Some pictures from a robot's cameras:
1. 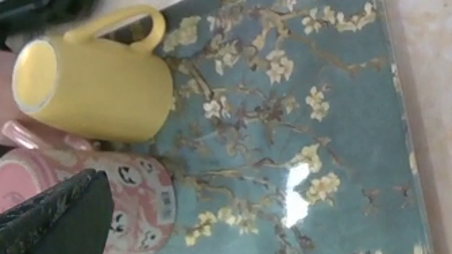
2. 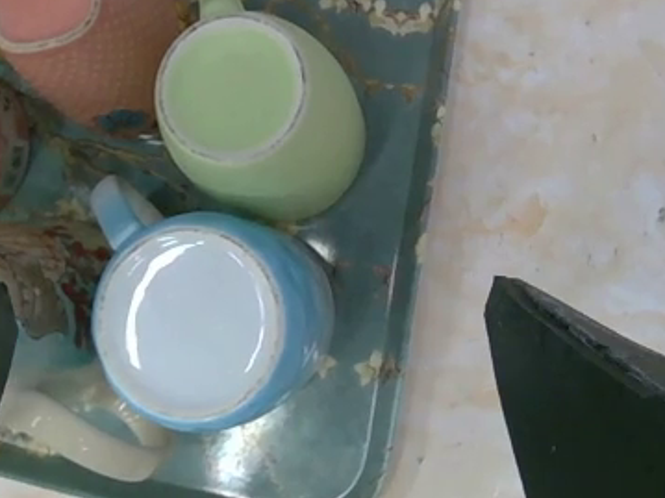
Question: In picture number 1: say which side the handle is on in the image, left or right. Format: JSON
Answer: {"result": "left"}

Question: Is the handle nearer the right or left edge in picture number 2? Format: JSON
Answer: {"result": "left"}

